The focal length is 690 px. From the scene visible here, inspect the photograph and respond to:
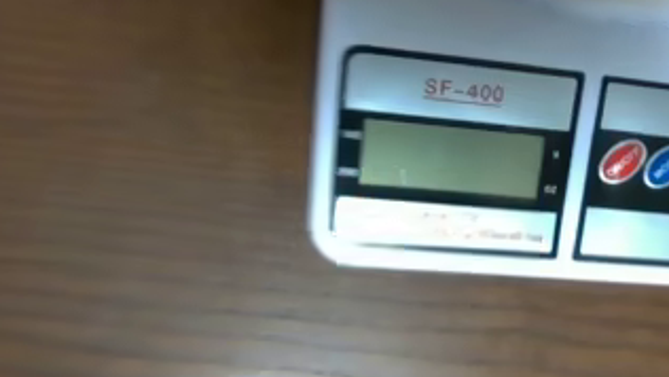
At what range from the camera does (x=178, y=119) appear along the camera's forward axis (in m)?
0.21

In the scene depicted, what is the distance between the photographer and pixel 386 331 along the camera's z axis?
21.8 cm

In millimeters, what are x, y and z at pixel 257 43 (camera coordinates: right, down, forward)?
(-21, -42, 211)

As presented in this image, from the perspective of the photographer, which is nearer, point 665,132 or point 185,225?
point 665,132

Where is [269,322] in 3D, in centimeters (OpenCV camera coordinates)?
(-1.9, 4.2, 21.8)

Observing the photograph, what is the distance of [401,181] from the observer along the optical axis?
0.20m

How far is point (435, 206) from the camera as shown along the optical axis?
0.20 m

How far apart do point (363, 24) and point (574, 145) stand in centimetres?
6.8

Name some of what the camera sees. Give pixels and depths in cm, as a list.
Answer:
- white scale [559,115]: 19.1 cm

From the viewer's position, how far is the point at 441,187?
0.20m

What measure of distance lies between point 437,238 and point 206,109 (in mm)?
76

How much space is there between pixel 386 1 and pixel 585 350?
5.06 inches

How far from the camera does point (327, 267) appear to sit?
217mm

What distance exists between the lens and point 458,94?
191 mm

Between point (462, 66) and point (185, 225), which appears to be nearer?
point (462, 66)

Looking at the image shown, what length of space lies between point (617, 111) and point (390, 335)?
3.88 inches

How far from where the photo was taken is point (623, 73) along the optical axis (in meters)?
0.19
